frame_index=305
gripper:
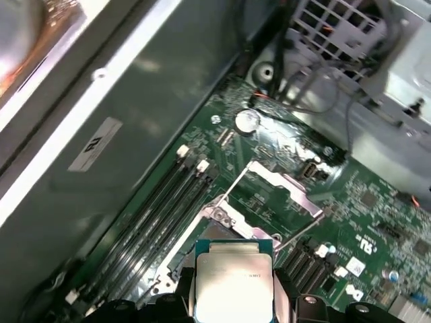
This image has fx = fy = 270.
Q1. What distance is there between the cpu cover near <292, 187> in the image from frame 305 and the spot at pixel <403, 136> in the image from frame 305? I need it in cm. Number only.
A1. 12.0

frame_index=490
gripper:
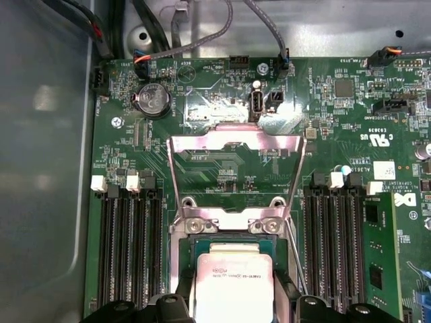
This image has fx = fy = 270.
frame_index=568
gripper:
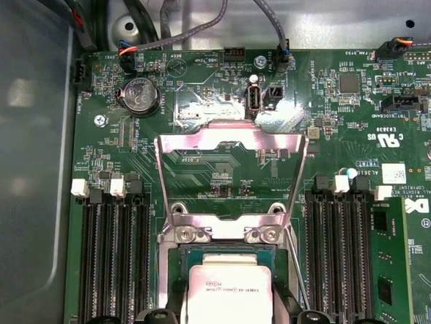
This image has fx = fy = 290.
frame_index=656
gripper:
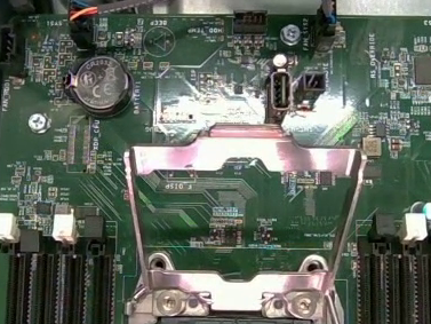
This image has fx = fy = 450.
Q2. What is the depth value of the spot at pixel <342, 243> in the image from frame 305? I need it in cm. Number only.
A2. 22.3

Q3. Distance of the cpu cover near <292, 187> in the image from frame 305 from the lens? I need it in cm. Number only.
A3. 22.5

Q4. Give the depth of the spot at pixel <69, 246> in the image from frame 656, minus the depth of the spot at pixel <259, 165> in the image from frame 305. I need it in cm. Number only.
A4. -7.5

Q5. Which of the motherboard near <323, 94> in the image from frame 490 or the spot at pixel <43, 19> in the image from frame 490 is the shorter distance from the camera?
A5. spot at pixel <43, 19> in the image from frame 490

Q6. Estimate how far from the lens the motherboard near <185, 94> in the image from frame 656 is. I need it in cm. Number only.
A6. 17.2

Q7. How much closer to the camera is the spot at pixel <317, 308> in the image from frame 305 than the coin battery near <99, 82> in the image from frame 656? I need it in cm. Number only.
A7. 6.8

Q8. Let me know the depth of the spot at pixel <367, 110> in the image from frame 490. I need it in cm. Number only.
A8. 16.9

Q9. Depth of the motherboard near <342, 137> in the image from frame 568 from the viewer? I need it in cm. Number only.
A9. 16.8

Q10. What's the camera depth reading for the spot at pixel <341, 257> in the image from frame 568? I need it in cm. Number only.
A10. 15.4

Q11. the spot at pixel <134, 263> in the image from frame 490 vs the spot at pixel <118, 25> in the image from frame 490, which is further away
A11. spot at pixel <118, 25> in the image from frame 490

